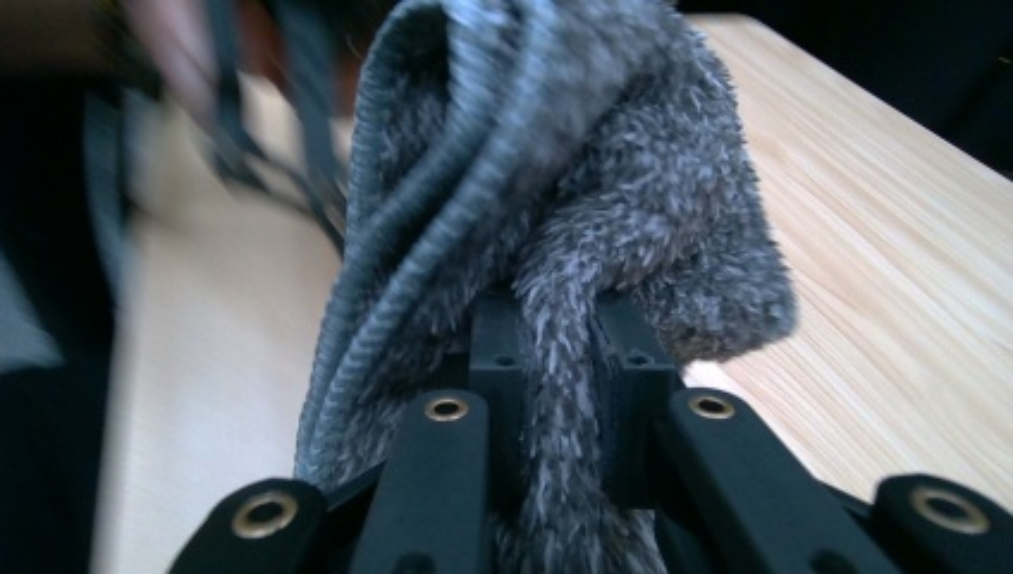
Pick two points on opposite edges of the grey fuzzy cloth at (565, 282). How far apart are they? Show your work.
Real span ~ 8.8 cm
Edge pixels: (347, 244), (794, 323)
Span in the image = sqrt((794 - 347)**2 + (323 - 244)**2) = 454 px
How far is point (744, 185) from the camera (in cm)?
10.4
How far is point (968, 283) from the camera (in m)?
0.316
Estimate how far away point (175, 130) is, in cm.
32.0
